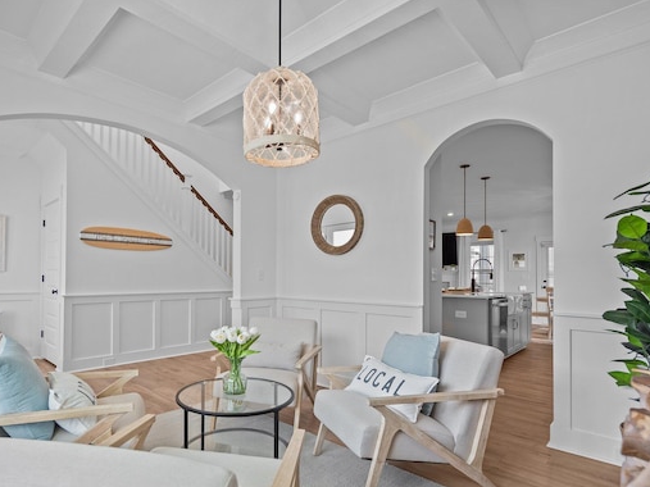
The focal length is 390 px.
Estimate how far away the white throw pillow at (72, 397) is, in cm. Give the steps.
Edge pixels: (72, 373), (72, 434)
Real size: about 29.1 cm
Apparent size = 434 - 373 = 61 px
Distance from the camera = focal length * real size / apparent size = 390 * 29.1 / 61 = 186.0 cm
